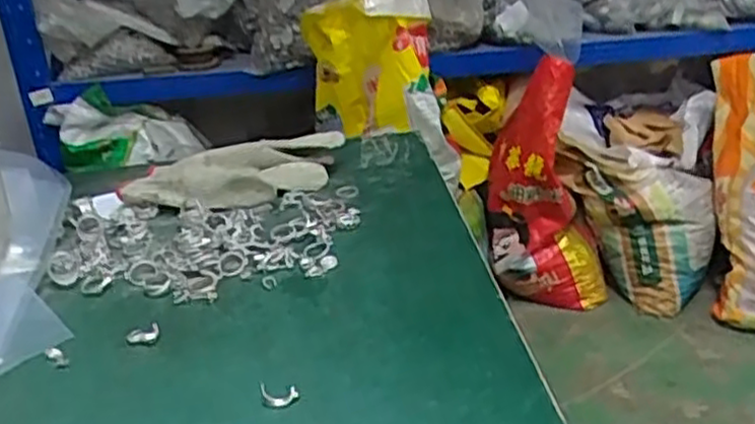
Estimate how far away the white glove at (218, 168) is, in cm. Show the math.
Edge pixels: (118, 194), (332, 161)
Physical span ≈ 19.2 cm
Apparent span = sqrt((332 - 118)^2 + (194 - 161)^2) = 217 px
Focal length ≈ 750 px
Depth = focal length * physical span / apparent span = 750 * 19.2 / 217 = 66.4 cm
